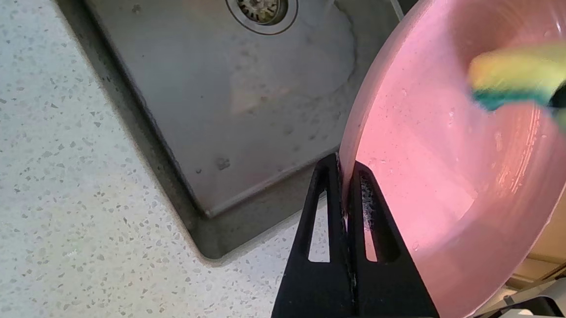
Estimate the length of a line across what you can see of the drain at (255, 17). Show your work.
Real size ~ 10.3 cm
Edge pixels: (234, 17), (295, 17)
Size in the image = 295 - 234 = 61 px
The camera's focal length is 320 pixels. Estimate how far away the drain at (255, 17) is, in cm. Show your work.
Distance from the camera = focal length * real size / size in the image = 320 * 10.3 / 61 = 54.0 cm
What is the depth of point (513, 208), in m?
0.21
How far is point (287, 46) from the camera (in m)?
0.52
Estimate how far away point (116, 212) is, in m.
0.23
